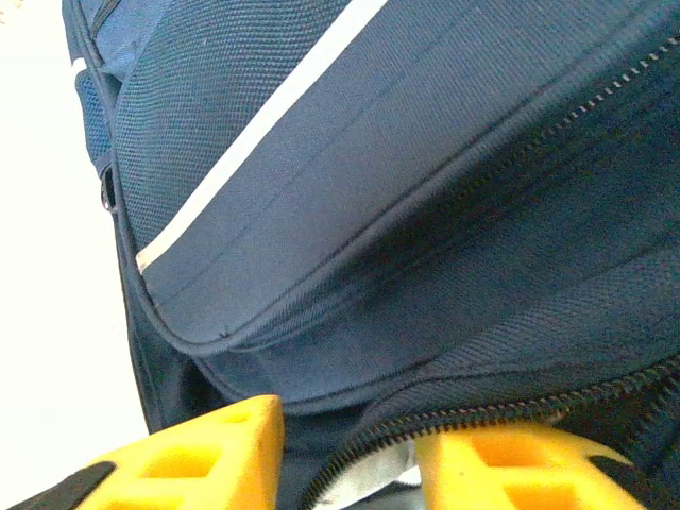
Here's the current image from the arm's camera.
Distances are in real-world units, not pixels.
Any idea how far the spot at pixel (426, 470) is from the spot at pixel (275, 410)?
Close to 3.3 centimetres.
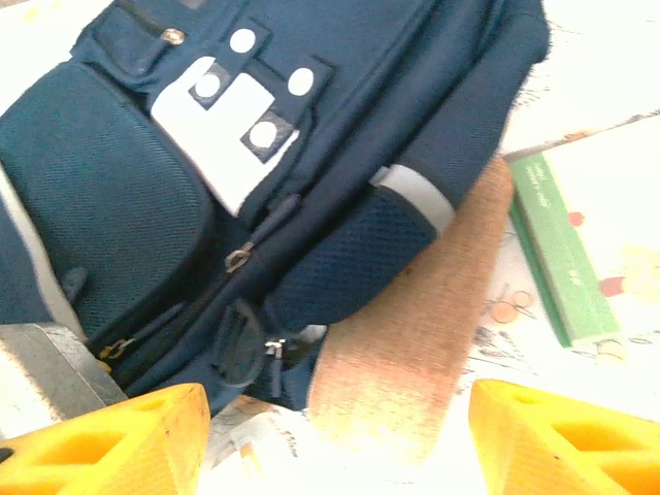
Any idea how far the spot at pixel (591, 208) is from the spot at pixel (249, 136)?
Close to 17.9 centimetres.
